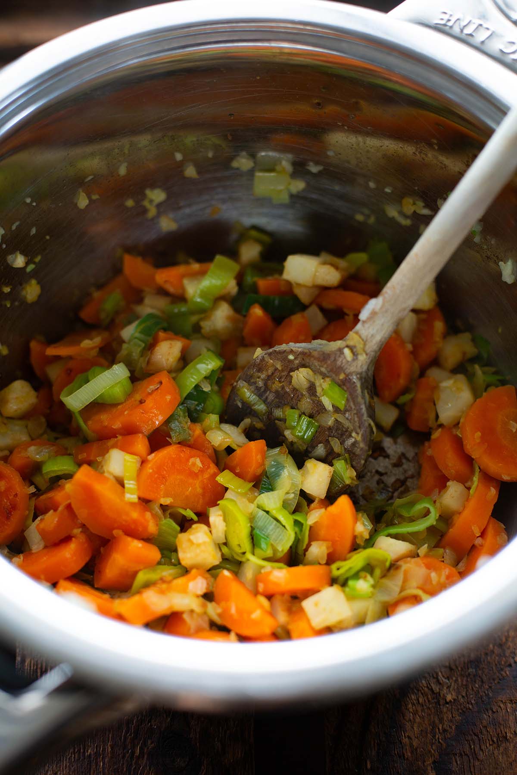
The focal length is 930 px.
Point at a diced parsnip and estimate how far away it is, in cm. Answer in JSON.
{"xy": [453, 399], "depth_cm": 33.7}
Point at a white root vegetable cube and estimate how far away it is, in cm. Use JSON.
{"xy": [328, 608], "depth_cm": 27.5}
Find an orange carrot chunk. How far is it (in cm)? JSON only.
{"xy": [135, 408], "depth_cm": 32.0}
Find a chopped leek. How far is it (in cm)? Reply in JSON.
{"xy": [213, 283], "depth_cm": 35.8}
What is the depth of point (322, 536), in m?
0.306
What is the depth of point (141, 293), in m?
0.372
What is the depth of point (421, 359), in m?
0.356
